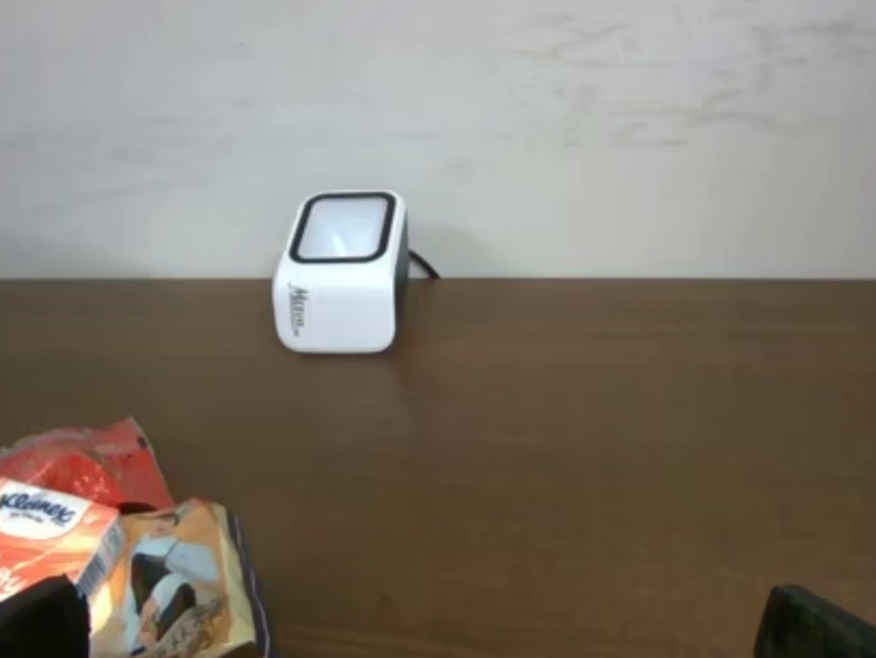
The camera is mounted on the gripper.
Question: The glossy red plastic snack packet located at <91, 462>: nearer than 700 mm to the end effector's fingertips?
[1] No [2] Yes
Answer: [2] Yes

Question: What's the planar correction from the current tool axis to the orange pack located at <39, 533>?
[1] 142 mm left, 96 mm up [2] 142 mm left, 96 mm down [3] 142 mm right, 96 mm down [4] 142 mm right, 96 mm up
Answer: [2] 142 mm left, 96 mm down

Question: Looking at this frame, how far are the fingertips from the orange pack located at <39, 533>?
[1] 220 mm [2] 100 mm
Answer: [1] 220 mm

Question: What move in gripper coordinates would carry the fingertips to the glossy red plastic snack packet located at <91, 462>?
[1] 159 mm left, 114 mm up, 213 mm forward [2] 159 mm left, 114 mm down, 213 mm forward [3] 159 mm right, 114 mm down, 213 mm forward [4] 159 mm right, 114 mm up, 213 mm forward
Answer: [2] 159 mm left, 114 mm down, 213 mm forward

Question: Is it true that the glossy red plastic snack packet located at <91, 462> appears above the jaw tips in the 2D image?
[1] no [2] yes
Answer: [2] yes

